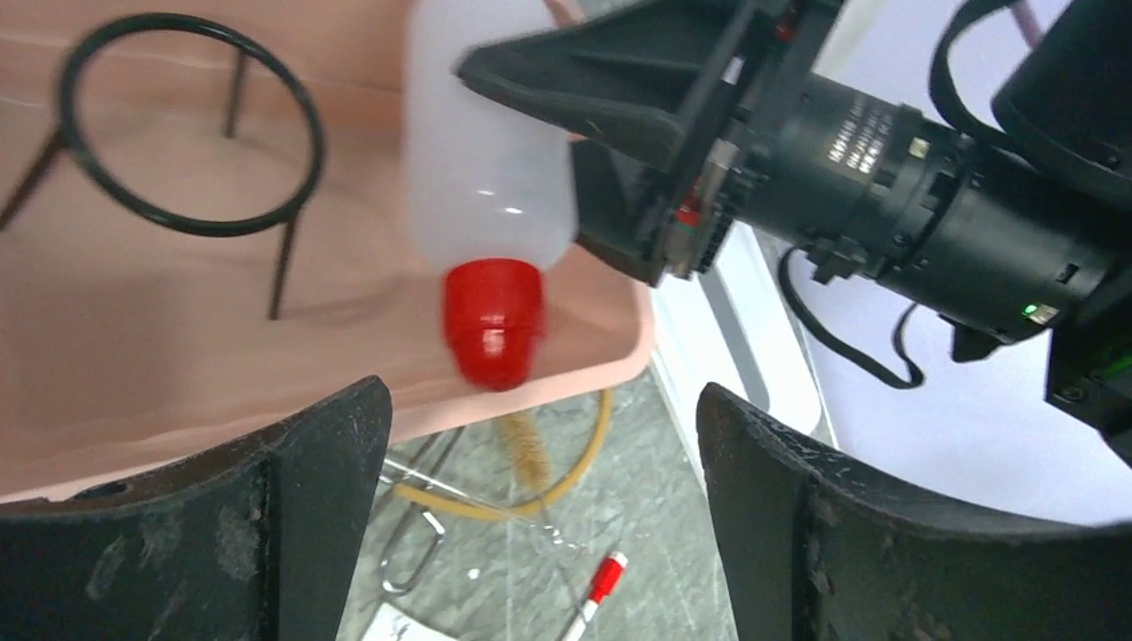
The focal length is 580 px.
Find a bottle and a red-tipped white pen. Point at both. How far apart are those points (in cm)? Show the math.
Bottle: pixel (489, 174), depth ~ 18.3 cm
Red-tipped white pen: pixel (606, 574), depth ~ 42.7 cm
Offset in the image plane ~ 24.0 cm
Depth offset = 42.7 - 18.3 = 24.4 cm
Total distance = sqrt(offset in the image plane**2 + depth offset**2) = sqrt(24.0**2 + 24.4**2) = 34.2 cm
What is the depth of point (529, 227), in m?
0.185
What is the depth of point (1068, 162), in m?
0.156
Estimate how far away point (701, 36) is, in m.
0.183
